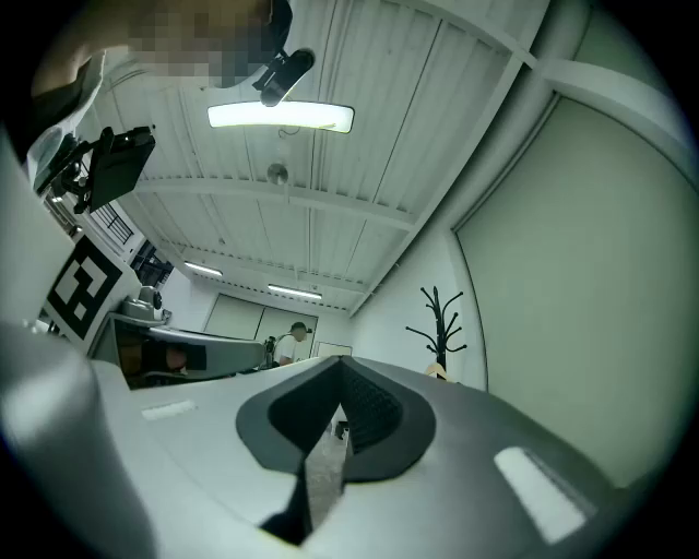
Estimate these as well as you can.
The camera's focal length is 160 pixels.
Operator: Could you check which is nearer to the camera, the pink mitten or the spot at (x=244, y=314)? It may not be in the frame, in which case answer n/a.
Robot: n/a
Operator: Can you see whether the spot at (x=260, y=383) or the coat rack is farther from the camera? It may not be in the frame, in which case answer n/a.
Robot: the coat rack
